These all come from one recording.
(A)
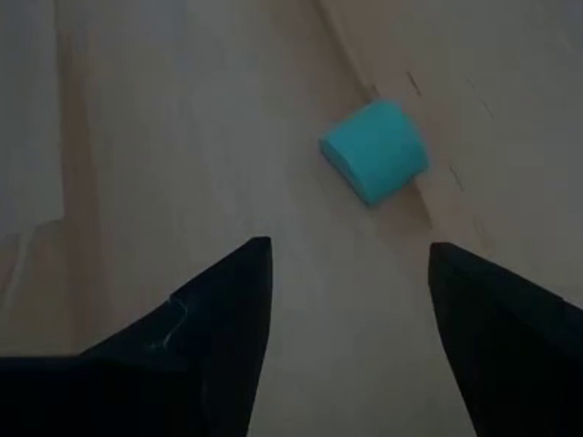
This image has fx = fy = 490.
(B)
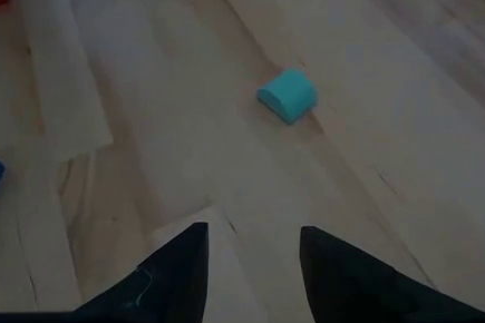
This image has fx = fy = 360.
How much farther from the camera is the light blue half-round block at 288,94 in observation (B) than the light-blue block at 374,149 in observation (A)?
7.5 cm
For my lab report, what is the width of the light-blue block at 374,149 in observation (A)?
3.3 cm
